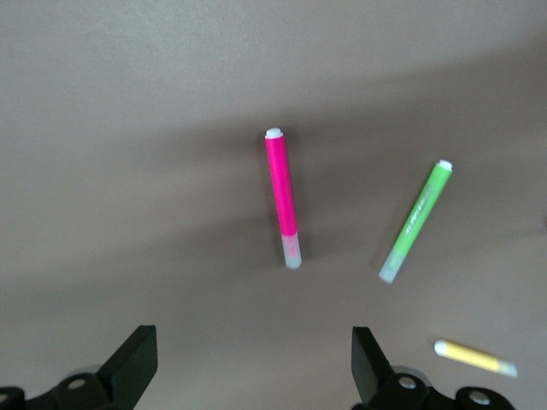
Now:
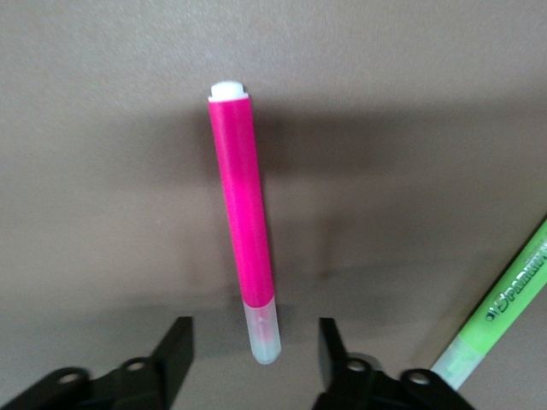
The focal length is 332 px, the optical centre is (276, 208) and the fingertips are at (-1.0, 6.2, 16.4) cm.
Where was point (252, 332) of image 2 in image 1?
[286, 251]
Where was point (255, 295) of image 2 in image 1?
[288, 229]
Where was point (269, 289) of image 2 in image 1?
[294, 225]
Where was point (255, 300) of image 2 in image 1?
[288, 231]
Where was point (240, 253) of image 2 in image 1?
[280, 206]
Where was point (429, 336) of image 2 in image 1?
[379, 247]
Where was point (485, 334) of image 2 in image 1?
[406, 242]
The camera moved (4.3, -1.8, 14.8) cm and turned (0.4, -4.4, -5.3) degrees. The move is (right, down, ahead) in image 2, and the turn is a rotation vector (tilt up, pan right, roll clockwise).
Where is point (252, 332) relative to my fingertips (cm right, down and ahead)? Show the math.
In image 1: (286, 251)
Lens distortion: small
Corrected for the turn = (286, 251) rotated by (-0.4, 4.4, 5.3) degrees = (307, 255)
Shift in y = 255 - 332 = -77 px
Pixels from centre = 255 - 208 = 47 px
Depth = (focal length * move down - pixels from centre * move ahead) / shift = (332 * (-1.8) - 47 * 14.8) / (-77) = (-597.6 - 695.6) / (-77) = -1293.2 / (-77) = 16.8 cm
Right of the camera = (x - centre x) * depth / focal length = (252 - 276) * 16.8 / 332 = -1.2 cm
Down from the camera = (y - centre y) * depth / focal length = (332 - 208) * 16.8 / 332 = 6.3 cm
From the fingertips = (right, down, depth) - fingertips = (-1.2, 6.3, 16.8) - (-1.0, 6.2, 16.4) = (-0.2, 0.1, 0.4) cm
If I closed now, would that point be between the fingertips? yes
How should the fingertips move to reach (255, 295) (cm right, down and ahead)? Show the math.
In image 1: (288, 229)
Lens distortion: small
Corrected for the turn = (288, 229) rotated by (-0.4, 4.4, 5.3) degrees = (312, 234)
Shift in y = 234 - 295 = -61 px
Pixels from centre = 234 - 208 = 26 px
Depth = (focal length * move down - pixels from centre * move ahead) / shift = (332 * (-1.8) - 26 * 14.8) / (-61) = (-597.6 - 384.8) / (-61) = -982.4 / (-61) = 16.1 cm
Right of the camera = (x - centre x) * depth / focal length = (255 - 276) * 16.1 / 332 = -1.0 cm
Down from the camera = (y - centre y) * depth / focal length = (295 - 208) * 16.1 / 332 = 4.2 cm
From the fingertips = (right, down, depth) - fingertips = (-1.0, 4.2, 16.1) - (-1.0, 6.2, 16.4) = (0.0, -2.0, -0.3) cm
If I closed now, would that point be between the fingertips? no
